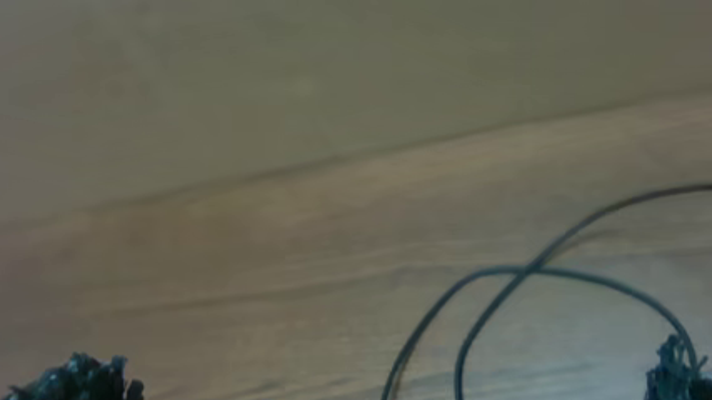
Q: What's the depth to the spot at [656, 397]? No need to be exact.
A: Approx. 9 centimeters.
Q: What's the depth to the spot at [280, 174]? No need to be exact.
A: Approx. 65 centimeters.
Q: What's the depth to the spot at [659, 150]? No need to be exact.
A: Approx. 48 centimeters.
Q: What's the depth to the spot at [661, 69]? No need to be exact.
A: Approx. 48 centimeters.
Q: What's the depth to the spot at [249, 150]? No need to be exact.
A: Approx. 64 centimeters.
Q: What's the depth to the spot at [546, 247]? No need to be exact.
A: Approx. 46 centimeters.
